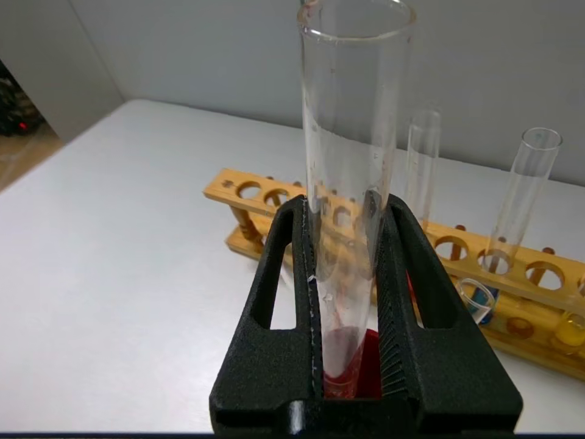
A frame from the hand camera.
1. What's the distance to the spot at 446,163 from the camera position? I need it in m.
~0.462 metres
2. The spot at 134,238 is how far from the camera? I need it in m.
~0.464 metres
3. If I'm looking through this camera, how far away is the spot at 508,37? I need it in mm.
~346 millimetres
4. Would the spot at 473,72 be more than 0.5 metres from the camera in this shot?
nope
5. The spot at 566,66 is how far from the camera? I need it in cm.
~33.6 centimetres
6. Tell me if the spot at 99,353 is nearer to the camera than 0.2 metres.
nope
